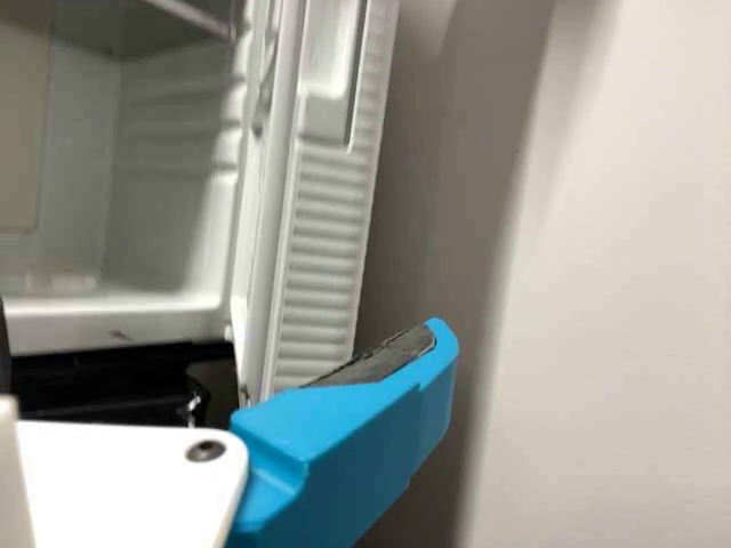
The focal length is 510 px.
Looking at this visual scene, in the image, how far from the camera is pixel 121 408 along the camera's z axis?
1.300 ft

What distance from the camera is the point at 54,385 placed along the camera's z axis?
38.3 centimetres

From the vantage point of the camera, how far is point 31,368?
0.37 m

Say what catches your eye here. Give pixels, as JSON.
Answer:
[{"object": "door", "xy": [326, 244]}]

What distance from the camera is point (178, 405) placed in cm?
41.8

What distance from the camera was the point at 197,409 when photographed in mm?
421
